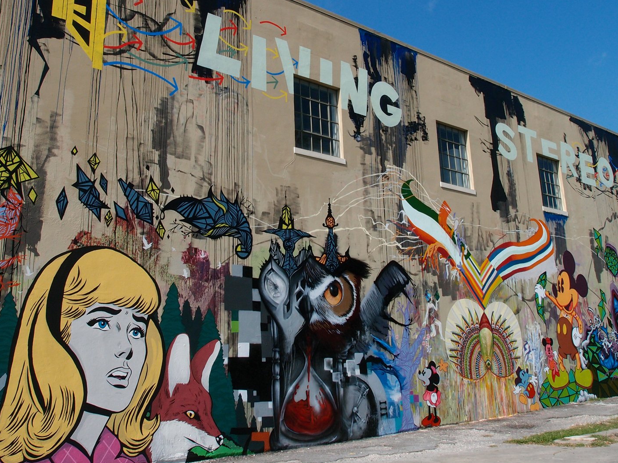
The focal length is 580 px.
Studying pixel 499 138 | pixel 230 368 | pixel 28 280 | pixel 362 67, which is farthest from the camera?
pixel 499 138

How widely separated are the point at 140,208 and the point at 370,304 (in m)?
5.19

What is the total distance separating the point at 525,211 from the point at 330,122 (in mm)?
6847

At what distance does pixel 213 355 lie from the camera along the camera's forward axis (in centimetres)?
955

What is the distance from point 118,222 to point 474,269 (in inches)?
352

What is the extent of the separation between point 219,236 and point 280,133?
2.58 m

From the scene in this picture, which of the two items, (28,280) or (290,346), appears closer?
(28,280)

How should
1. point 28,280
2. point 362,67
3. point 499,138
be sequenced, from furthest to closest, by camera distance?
point 499,138
point 362,67
point 28,280

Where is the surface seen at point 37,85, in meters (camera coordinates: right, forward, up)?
(-4.08, 8.60, 2.19)

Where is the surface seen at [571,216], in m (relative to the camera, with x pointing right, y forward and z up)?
(7.86, 17.77, 0.46)

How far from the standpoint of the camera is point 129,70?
31.5 ft

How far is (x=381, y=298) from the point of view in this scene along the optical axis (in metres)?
12.3

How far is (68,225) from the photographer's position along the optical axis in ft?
27.9

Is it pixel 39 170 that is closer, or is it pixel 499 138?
pixel 39 170

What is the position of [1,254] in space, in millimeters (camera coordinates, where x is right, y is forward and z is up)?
(-4212, 7867, -317)

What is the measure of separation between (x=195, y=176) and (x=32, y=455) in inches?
191

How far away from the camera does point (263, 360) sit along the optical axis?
10119 millimetres

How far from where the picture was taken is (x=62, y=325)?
26.7ft

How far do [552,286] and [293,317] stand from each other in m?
9.03

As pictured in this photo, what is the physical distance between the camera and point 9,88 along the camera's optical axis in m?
8.34

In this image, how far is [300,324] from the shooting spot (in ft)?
35.6

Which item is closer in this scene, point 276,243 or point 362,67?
point 276,243

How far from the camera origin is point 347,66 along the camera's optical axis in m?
12.9
